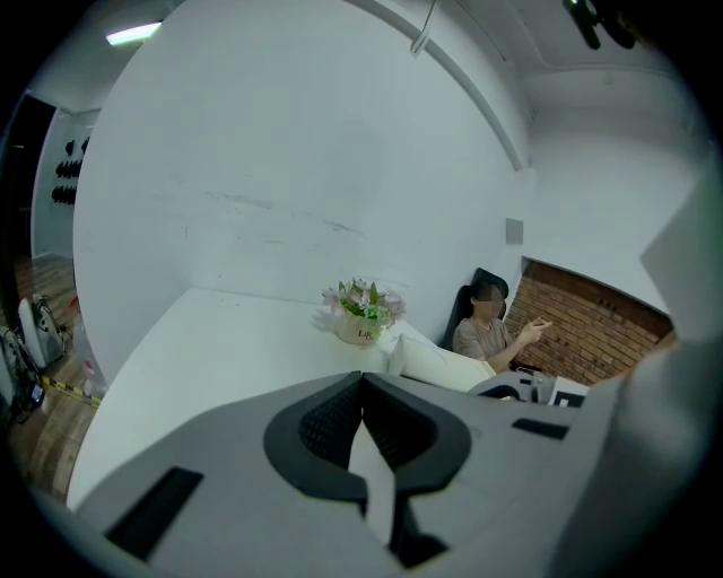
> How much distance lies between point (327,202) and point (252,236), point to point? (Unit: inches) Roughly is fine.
10 in
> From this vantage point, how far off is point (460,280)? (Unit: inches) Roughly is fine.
40 in
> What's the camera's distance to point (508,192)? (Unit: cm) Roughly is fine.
101 cm
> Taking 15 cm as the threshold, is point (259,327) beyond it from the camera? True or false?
true
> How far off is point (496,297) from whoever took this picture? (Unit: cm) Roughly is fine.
88 cm
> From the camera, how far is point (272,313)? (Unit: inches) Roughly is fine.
18 in
